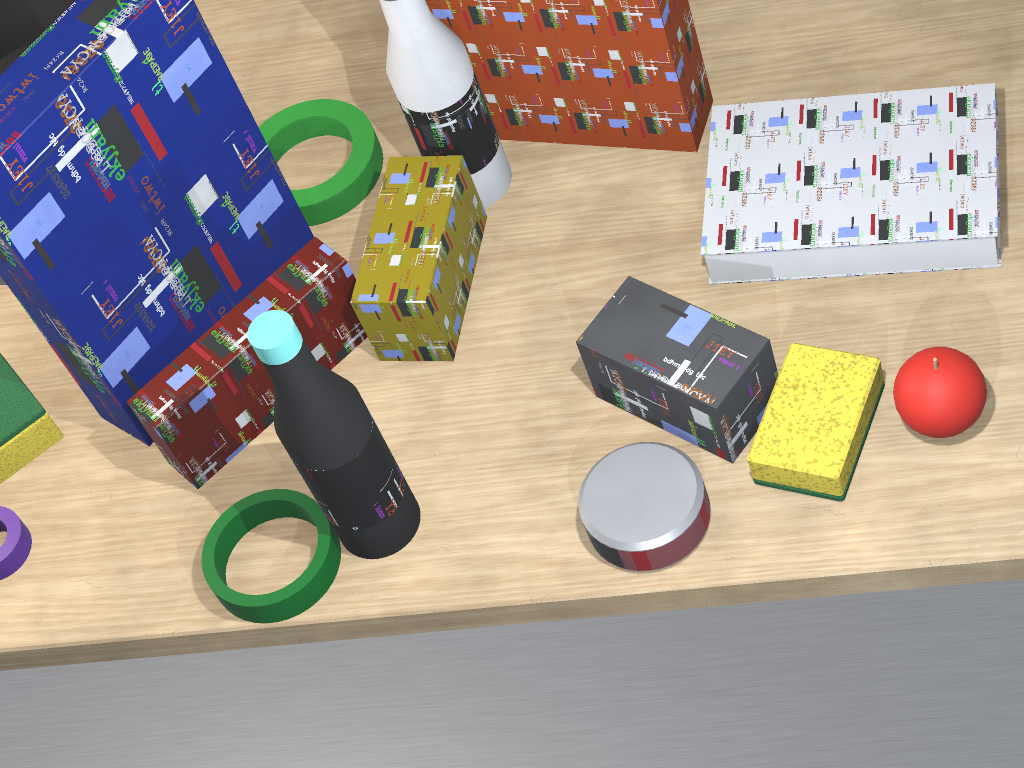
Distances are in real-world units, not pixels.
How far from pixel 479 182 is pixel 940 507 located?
0.44 metres

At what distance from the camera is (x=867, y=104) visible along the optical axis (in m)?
1.57

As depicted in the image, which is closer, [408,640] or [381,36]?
[381,36]

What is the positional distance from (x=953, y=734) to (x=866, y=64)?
0.79 meters

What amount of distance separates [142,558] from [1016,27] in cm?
76.0

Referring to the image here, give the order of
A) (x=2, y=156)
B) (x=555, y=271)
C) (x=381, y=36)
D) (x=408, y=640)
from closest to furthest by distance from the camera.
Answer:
(x=2, y=156), (x=555, y=271), (x=381, y=36), (x=408, y=640)

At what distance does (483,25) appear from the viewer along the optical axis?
1.58 m

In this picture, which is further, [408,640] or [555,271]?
[408,640]

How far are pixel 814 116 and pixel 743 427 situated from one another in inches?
10.40

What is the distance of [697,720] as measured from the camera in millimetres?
2217

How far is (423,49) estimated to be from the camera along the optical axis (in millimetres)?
1525

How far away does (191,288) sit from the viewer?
61.45 inches

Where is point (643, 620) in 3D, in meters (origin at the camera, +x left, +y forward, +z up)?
(-0.141, 2.300, -0.253)

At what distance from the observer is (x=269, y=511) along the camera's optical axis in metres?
1.52

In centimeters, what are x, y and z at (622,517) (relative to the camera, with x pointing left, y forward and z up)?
(-7.3, 141.8, -8.8)

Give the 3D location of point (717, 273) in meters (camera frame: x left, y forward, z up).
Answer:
(-0.148, 1.545, 0.079)

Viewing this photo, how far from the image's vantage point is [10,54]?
6.177 ft

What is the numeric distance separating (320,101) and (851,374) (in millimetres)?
524

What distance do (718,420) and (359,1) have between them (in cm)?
59.0

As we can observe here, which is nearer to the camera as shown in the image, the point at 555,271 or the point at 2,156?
the point at 2,156

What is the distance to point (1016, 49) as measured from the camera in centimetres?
161.0

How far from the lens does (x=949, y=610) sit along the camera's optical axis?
2.22 meters

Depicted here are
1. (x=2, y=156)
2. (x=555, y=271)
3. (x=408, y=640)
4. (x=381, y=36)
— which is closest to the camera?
(x=2, y=156)
